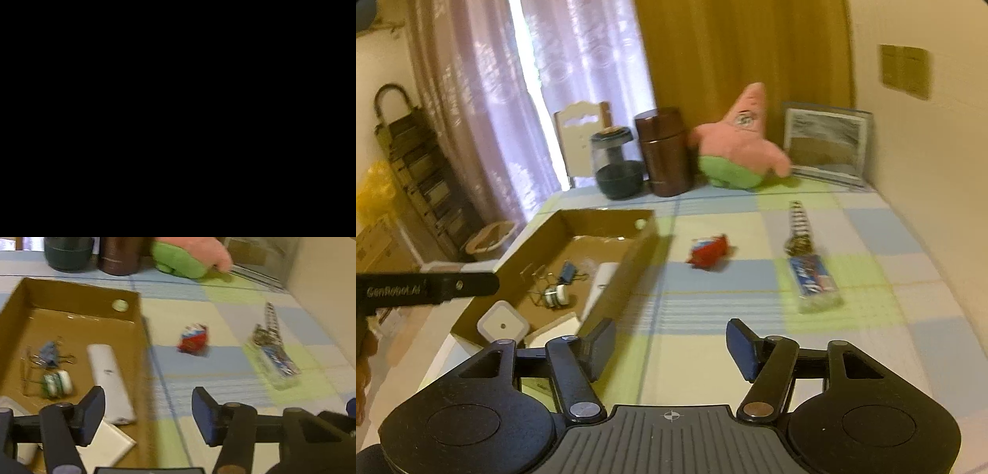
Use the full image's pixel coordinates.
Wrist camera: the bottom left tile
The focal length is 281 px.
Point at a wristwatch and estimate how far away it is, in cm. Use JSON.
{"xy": [268, 326], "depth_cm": 47.8}
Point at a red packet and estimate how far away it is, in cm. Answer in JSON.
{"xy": [193, 340], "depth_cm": 46.0}
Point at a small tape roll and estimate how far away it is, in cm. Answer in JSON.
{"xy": [53, 385], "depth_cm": 34.0}
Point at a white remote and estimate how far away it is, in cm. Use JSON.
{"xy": [109, 375], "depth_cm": 38.8}
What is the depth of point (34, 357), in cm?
40.2
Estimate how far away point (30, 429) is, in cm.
8.9
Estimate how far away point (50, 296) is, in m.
0.480
